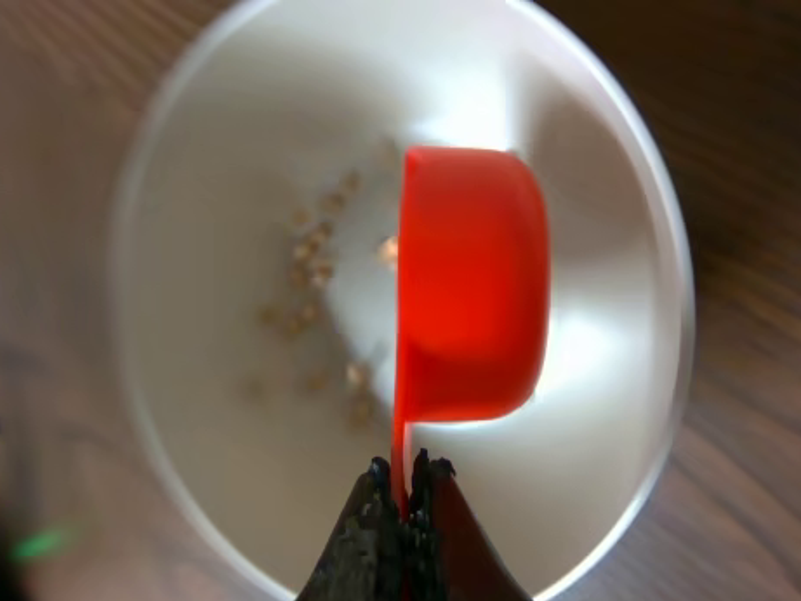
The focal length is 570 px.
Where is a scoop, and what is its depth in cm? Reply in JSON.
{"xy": [473, 228], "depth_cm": 9.6}
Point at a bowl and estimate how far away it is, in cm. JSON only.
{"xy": [315, 84], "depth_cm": 17.3}
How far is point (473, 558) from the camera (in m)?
0.064
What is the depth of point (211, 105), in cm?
17.0
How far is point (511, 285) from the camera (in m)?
0.095
